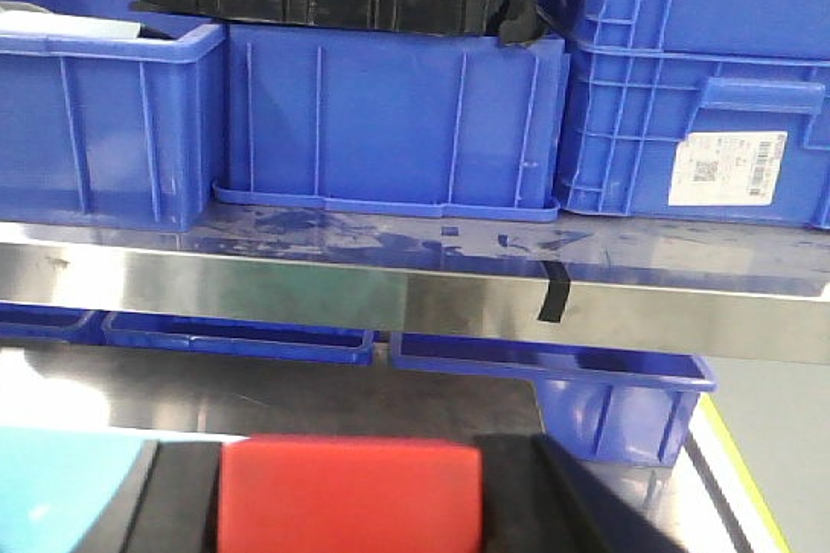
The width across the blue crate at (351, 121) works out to 6.7 inches.
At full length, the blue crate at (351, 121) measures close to 12.7 inches.
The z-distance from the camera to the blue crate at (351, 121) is 29.0 inches.
